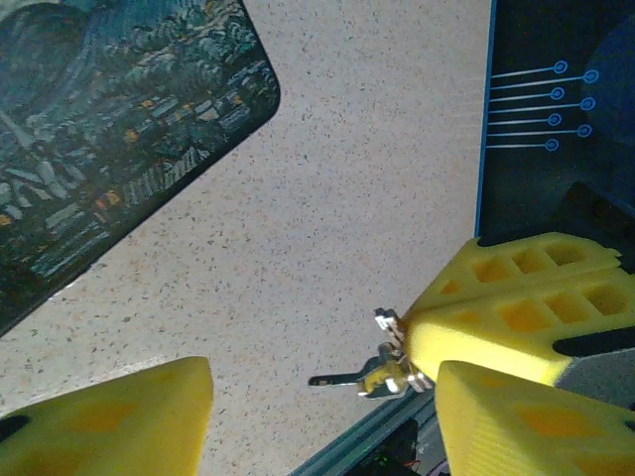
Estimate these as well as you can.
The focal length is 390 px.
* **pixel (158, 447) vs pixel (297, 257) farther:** pixel (297, 257)
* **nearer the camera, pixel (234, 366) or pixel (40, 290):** pixel (40, 290)
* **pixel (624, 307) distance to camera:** 4.0 inches
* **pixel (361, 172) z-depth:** 15.1 inches
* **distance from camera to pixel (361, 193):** 15.2 inches
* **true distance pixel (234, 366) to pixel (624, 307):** 10.0 inches
